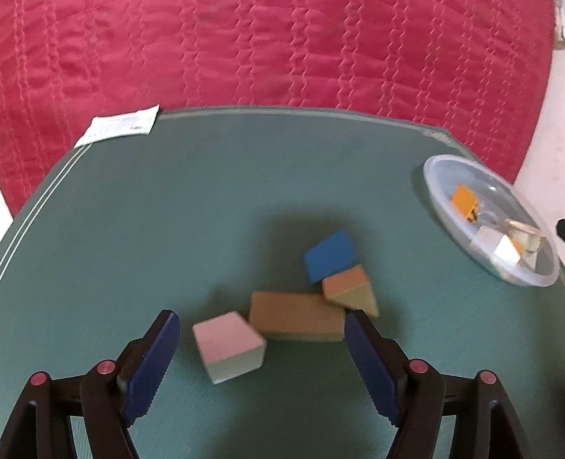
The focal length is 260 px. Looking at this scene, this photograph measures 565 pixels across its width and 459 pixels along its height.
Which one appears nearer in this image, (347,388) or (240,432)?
(240,432)

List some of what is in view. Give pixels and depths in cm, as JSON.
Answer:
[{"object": "pink block", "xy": [227, 346], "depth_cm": 11.8}, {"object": "wedge block", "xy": [349, 289], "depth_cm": 15.1}, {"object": "green table", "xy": [176, 207], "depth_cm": 23.3}, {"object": "tan block", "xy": [297, 320], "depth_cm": 14.9}, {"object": "paper slip", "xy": [118, 128], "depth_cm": 36.1}, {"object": "blue block", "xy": [331, 255], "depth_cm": 18.6}]

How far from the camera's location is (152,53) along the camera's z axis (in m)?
0.357

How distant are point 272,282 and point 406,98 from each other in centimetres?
53.0

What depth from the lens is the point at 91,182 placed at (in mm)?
258

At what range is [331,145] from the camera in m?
0.356

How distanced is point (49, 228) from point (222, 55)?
39.3 centimetres

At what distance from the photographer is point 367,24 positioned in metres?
0.375

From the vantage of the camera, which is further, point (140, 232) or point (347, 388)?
point (140, 232)

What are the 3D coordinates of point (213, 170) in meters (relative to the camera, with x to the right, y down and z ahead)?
(-0.077, -0.067, 0.284)

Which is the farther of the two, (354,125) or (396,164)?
(354,125)

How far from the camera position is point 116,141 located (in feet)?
1.107

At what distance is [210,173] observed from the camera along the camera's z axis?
0.914ft

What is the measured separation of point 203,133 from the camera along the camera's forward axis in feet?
1.168

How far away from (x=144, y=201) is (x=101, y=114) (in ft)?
1.123

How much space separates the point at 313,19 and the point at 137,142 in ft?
1.231

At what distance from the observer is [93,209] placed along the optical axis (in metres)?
0.223

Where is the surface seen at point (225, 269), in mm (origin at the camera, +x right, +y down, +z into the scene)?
(-41, 29, 187)
